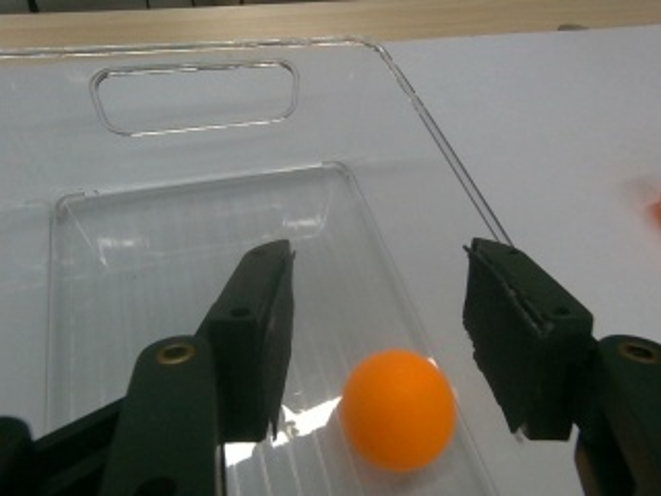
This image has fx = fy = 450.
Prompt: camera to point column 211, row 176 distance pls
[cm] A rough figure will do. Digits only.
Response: 24

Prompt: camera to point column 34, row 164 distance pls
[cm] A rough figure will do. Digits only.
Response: 23

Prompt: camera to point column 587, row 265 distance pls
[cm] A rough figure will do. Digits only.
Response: 24

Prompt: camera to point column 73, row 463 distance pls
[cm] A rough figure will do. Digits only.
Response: 7

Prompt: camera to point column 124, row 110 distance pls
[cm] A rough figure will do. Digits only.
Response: 26

